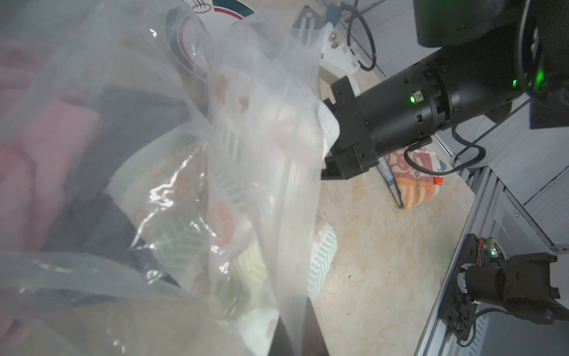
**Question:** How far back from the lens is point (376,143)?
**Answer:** 0.162 m or so.

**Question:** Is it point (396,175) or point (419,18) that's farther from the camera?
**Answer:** Point (396,175) is further.

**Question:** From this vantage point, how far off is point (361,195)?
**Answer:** About 0.376 m from the camera.

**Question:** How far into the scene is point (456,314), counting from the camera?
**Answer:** Roughly 0.370 m from the viewpoint.

